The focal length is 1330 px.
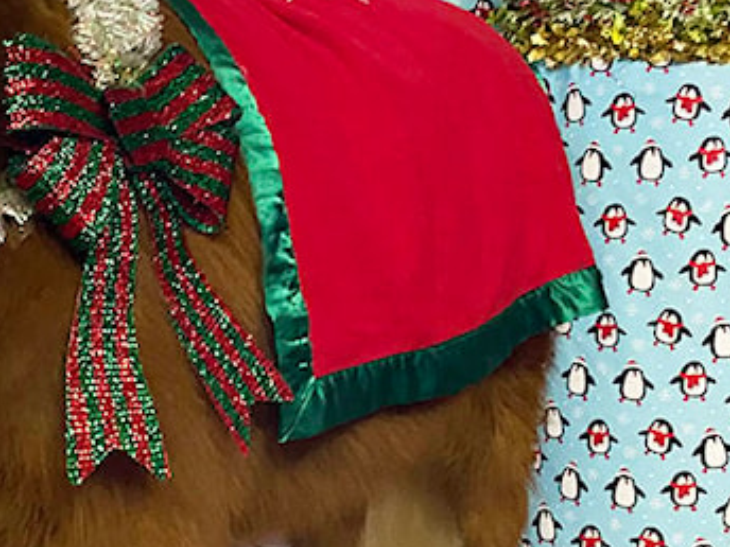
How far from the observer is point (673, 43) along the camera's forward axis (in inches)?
75.0

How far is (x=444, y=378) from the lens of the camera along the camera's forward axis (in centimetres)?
137

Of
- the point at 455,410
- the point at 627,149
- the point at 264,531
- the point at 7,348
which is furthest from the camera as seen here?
the point at 627,149

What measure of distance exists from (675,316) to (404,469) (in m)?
0.64

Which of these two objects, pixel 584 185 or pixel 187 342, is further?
pixel 584 185

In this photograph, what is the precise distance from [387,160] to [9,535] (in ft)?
1.70

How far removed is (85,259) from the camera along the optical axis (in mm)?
969

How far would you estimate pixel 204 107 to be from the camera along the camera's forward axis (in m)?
1.07

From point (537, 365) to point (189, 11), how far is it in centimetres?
73

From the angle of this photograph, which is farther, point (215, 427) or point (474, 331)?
point (474, 331)

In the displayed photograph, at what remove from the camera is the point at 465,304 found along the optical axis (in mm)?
1409

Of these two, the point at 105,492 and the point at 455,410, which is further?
the point at 455,410

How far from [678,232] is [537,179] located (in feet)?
1.46

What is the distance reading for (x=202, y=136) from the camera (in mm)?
1051

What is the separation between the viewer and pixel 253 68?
116cm

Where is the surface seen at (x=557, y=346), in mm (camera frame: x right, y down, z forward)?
(260, 99, 1965)

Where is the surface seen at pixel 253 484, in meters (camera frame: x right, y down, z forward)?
(-0.10, 0.18, 1.18)

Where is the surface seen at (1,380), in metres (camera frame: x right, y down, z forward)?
(-0.26, 0.08, 0.94)

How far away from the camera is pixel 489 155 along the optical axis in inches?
58.7

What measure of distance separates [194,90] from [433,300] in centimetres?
39

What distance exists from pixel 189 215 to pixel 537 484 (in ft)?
3.84

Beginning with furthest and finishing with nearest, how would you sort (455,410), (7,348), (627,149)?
(627,149), (455,410), (7,348)

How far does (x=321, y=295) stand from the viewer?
116 centimetres
